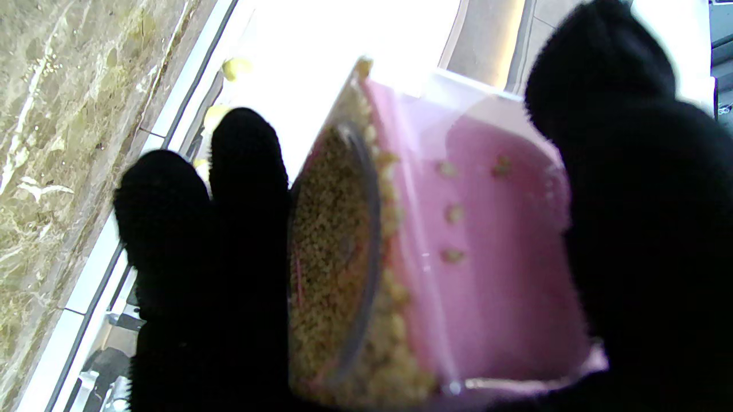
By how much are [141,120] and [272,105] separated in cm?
16.5

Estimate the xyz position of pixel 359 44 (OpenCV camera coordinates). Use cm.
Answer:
(0.5, -25.4, 49.5)

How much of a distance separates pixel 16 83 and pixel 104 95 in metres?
0.101

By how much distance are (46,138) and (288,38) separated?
342mm

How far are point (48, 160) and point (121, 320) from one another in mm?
233

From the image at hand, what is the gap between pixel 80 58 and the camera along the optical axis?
0.783ft

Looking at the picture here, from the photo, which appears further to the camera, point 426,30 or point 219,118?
point 426,30

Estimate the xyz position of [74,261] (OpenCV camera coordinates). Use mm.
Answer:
(-319, 65, 350)

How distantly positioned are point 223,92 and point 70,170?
0.221 metres

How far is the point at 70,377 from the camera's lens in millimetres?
368

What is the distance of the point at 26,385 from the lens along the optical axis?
0.350 m

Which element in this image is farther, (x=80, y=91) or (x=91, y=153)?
(x=91, y=153)

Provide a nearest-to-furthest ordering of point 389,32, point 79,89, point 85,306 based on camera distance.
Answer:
point 79,89 → point 85,306 → point 389,32

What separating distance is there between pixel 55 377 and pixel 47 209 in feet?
0.787

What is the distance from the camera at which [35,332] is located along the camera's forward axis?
0.326m

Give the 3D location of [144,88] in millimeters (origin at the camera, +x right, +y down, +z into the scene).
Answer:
(-243, -133, 357)

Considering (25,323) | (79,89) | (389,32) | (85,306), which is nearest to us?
(79,89)

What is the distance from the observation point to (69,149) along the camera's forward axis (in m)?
0.267

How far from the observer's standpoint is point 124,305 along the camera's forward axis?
39.1cm

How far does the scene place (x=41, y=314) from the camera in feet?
1.071

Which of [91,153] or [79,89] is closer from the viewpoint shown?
[79,89]

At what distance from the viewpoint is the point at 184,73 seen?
1.449 ft

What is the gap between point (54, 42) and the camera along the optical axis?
208 millimetres
